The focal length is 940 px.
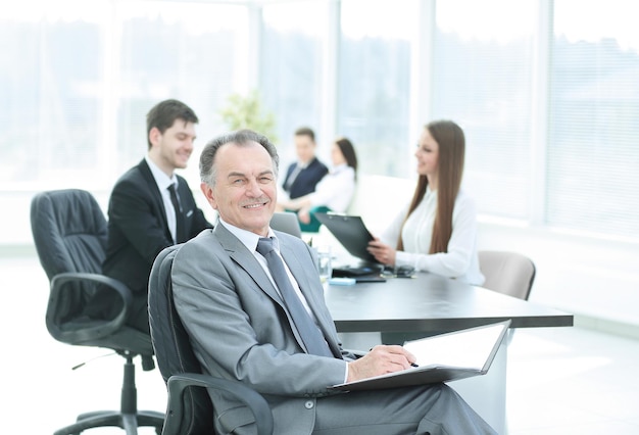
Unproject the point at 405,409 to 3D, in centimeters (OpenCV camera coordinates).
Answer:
(24, 53, 256)

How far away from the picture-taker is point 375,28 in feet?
33.5

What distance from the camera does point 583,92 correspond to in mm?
7453

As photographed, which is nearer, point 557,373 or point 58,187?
point 557,373

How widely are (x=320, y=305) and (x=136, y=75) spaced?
9086 mm

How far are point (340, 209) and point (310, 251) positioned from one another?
6226 millimetres

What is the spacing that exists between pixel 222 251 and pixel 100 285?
169cm

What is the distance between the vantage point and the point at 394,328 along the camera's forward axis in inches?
128

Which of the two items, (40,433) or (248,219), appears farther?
(40,433)

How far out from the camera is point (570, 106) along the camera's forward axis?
759 cm

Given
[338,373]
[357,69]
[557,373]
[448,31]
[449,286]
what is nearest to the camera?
[338,373]

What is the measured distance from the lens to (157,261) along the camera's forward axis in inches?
107

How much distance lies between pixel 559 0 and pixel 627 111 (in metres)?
1.19

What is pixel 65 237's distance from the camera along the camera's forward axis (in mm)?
4340

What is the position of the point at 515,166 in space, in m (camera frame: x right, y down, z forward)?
(1.72, -0.44, 8.23)

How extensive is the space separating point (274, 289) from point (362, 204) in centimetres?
652

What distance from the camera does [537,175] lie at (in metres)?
7.87

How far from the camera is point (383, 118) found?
1012 cm

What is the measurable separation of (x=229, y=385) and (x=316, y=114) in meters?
9.06

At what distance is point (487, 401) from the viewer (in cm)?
349

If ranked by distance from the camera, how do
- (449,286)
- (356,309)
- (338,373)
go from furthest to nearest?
1. (449,286)
2. (356,309)
3. (338,373)

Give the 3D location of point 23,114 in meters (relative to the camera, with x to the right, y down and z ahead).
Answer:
(-3.42, -1.19, 10.87)

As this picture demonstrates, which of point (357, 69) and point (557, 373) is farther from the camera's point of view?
point (357, 69)
